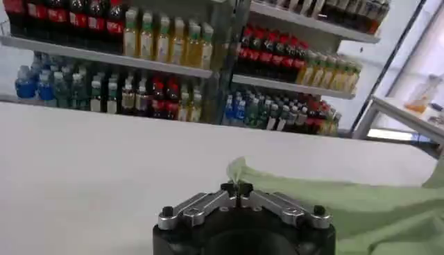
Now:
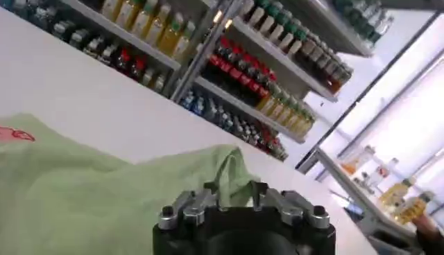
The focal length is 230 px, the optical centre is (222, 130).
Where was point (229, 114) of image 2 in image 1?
[270, 98]
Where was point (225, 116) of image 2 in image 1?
[267, 101]
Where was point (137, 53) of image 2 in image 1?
[168, 76]
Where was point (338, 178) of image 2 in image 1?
[407, 122]
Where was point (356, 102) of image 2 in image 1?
[407, 33]
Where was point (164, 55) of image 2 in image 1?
[192, 68]
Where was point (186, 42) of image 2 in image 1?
[210, 47]
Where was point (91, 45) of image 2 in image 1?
[126, 87]
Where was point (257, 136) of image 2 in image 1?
[304, 109]
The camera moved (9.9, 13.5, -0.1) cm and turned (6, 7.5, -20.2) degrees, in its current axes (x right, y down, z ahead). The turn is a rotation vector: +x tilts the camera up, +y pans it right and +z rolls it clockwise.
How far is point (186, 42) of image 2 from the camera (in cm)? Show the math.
In image 1: (210, 47)
Lens distortion: small
With the camera's turn undone = (210, 47) rotated by (-6, -7.5, 20.2) degrees = (206, 68)
Shift in y = 68 - 42 = 26 px
Pixels from centre = 68 - 130 = -62 px
Depth = (focal length * move down - pixels from centre * move ahead) / shift = (230 * 13.5 - (-62) * (-0.1)) / 26 = (3105 - 6.2) / 26 = 3098.8 / 26 = 119.2 cm
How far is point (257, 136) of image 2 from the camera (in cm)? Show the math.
In image 1: (304, 109)
Lens distortion: small
With the camera's turn undone = (304, 109) rotated by (-6, -7.5, 20.2) degrees = (270, 156)
Shift in y = 156 - 136 = 20 px
Pixels from centre = 156 - 130 = 26 px
Depth = (focal length * move down - pixels from centre * move ahead) / shift = (230 * 13.5 - 26 * (-0.1)) / 20 = (3105 - (-2.6)) / 20 = 3107.6 / 20 = 155.4 cm
